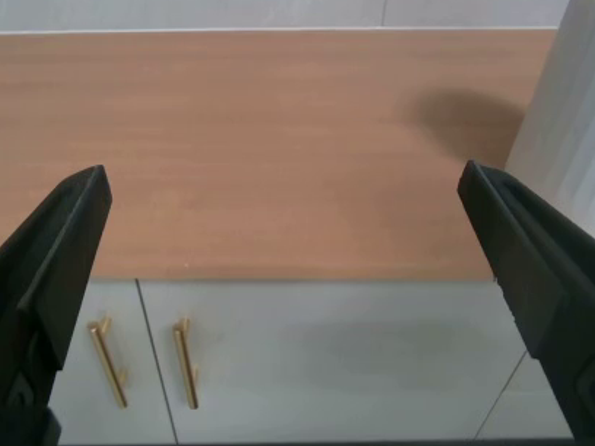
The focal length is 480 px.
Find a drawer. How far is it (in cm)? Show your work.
Position in the image: (359, 360)
Endpoints: (159, 362), (516, 362)
Apparent span = 516 - 159 = 357 px
Physical span ≈ 40.1 cm
Distance = focal length × physical span / apparent span = 480 × 40.1 / 357 = 53.9 cm
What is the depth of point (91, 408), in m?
0.591
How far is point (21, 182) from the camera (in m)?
0.498
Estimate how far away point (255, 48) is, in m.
0.808
